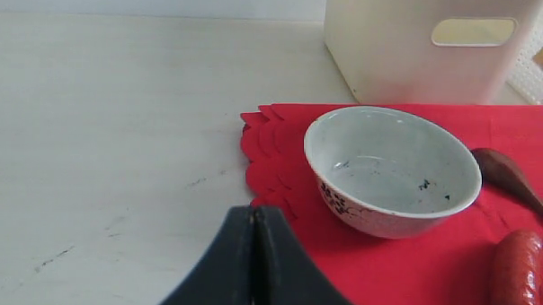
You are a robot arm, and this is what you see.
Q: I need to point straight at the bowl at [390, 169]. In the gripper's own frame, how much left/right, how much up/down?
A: You'd move 11.3 centimetres to the right and 9.7 centimetres down.
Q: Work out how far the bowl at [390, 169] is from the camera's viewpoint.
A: Looks like 37.2 centimetres.
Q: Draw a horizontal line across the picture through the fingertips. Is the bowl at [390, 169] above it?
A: Yes.
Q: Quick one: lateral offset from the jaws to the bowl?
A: Should be 11.3 centimetres to the right.
